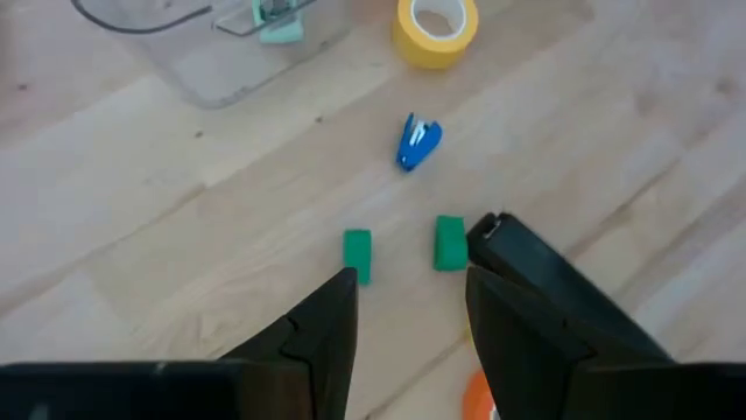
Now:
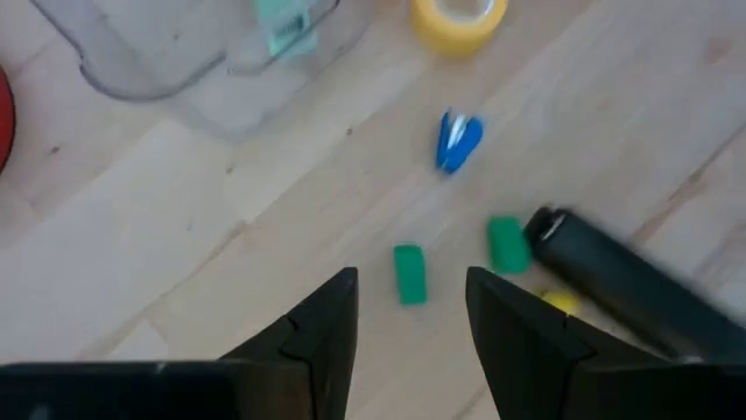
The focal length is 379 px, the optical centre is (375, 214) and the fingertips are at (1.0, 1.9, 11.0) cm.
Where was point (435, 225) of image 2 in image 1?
[387, 216]
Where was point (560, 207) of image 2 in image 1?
[504, 211]
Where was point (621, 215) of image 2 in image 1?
[558, 229]
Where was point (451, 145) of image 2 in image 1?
[411, 145]
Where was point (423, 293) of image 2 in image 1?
[368, 276]
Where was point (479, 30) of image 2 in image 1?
[450, 47]
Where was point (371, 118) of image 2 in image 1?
[341, 110]
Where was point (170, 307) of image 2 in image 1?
[110, 260]
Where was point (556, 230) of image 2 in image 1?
[496, 230]
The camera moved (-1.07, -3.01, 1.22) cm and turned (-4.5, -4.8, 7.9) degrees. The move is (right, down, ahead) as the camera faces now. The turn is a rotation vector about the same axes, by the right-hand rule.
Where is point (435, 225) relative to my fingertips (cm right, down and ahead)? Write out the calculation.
In image 1: (387, 216)
Lens distortion: small
Without the rotation = (387, 216) rotated by (4.5, 4.8, -7.9) degrees = (417, 182)
Parallax in y = 182 - 225 = -43 px
Pixels from centre = 182 - 214 = -32 px
Depth = (focal length × move down - pixels from centre × move ahead) / parallax = (379 × (-3.01) - (-32) × 1.22) / (-43) = (-1140.79 - (-39.04)) / (-43) = -1101.75 / (-43) = 25.6 cm
Right of the camera = (x - centre x) × depth / focal length = (435 - 375) × 25.6 / 379 = 4.1 cm
Down from the camera = (y - centre y) × depth / focal length = (225 - 214) × 25.6 / 379 = 0.7 cm
Offset = (right, down, depth) - fingertips = (4.1, 0.7, 25.6) - (1.0, 1.9, 11.0) = (3.1, -1.2, 14.6) cm
Between the fingers? no
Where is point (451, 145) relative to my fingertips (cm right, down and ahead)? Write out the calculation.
In image 1: (411, 145)
Lens distortion: small
Without the rotation = (411, 145) rotated by (4.5, 4.8, -7.9) degrees = (432, 106)
Parallax in y = 106 - 145 = -39 px
Pixels from centre = 106 - 214 = -108 px
Depth = (focal length × move down - pixels from centre × move ahead) / parallax = (379 × (-3.01) - (-108) × 1.22) / (-39) = (-1140.79 - (-131.76)) / (-39) = -1009.03 / (-39) = 25.9 cm
Right of the camera = (x - centre x) × depth / focal length = (451 - 375) × 25.9 / 379 = 5.2 cm
Down from the camera = (y - centre y) × depth / focal length = (145 - 214) × 25.9 / 379 = -4.7 cm
Offset = (right, down, depth) - fingertips = (5.2, -4.7, 25.9) - (1.0, 1.9, 11.0) = (4.2, -6.6, 14.9) cm
Between the fingers? no
